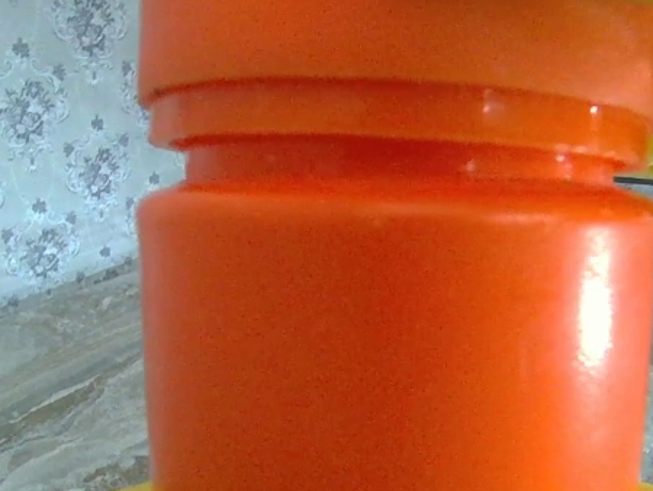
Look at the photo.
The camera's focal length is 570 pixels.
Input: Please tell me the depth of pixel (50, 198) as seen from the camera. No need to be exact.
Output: About 519 mm.
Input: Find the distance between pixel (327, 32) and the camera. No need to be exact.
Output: About 44 mm.
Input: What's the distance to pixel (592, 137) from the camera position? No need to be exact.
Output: About 47 mm.
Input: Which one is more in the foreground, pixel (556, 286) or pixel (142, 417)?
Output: Pixel (556, 286).
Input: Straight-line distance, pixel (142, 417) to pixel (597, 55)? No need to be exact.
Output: About 440 mm.
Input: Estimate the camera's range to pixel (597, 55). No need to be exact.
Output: About 45 mm.
